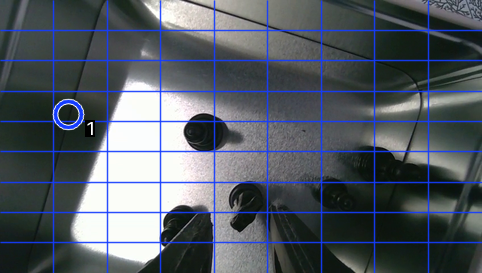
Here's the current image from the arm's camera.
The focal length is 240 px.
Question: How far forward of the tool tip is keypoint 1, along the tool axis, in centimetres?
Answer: 4.9

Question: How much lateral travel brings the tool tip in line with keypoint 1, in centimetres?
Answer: 9.6 to the left

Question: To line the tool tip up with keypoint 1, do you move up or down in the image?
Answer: up

